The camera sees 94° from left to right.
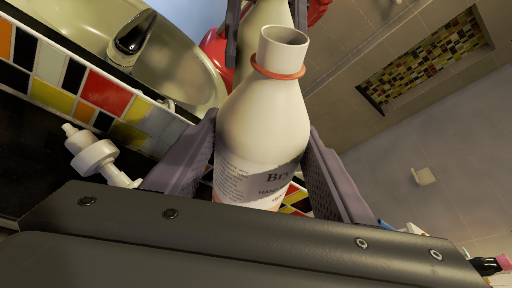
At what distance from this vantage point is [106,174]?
10.00 inches

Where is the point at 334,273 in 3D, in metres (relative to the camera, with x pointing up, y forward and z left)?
(-0.035, 0.064, -0.021)

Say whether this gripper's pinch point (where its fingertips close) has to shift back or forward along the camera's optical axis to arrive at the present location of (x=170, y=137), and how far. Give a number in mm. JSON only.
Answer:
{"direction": "forward", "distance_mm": 89}

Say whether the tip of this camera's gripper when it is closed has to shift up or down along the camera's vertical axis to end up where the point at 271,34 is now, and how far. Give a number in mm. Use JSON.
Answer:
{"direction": "up", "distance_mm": 50}

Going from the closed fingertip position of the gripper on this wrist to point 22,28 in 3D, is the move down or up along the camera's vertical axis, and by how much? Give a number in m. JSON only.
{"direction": "up", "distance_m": 0.087}

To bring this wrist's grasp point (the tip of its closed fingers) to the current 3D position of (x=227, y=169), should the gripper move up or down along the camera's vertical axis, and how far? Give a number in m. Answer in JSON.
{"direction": "down", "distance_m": 0.031}

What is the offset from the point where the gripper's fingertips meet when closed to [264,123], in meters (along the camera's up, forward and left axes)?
(-0.001, -0.067, -0.001)

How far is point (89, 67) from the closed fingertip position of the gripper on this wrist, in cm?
17.7

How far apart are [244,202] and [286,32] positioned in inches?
4.85

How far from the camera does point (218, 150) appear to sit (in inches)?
6.64

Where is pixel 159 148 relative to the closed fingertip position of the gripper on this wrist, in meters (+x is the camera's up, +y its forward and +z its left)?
(-0.019, 0.106, 0.130)

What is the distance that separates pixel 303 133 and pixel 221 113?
55mm

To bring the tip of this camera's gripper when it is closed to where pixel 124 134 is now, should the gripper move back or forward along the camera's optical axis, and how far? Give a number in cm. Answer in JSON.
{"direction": "forward", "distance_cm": 8.9}

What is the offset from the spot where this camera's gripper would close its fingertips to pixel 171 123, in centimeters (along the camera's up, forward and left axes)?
(1.1, 7.1, 10.2)

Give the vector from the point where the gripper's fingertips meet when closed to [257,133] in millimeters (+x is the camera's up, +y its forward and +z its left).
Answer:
(-7, -65, 3)

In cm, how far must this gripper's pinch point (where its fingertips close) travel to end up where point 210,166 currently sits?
15.4

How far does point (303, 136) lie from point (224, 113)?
5.3 cm

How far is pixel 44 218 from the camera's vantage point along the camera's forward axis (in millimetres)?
62

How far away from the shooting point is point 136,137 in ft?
0.984

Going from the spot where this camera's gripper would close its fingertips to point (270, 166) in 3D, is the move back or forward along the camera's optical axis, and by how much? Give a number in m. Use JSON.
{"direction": "back", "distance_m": 0.054}
